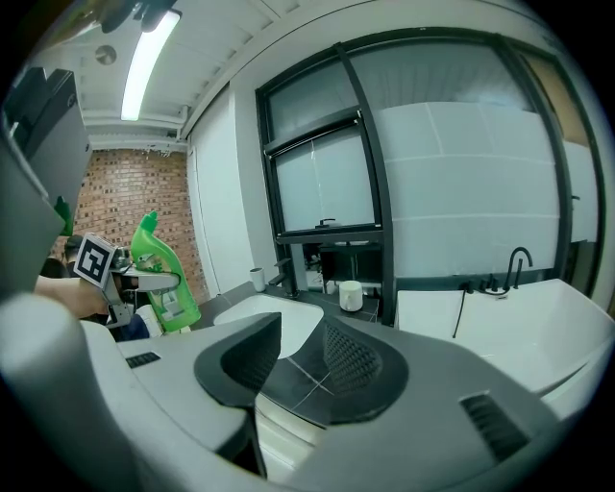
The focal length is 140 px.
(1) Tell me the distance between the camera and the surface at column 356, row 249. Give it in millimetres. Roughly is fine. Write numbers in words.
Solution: one thousand seventy-four millimetres
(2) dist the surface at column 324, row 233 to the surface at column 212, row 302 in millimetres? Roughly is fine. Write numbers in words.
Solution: eight hundred fifty-nine millimetres
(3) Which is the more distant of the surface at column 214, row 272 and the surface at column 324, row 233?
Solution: the surface at column 214, row 272
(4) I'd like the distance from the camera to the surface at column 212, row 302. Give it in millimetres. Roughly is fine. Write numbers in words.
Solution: six hundred eighty millimetres
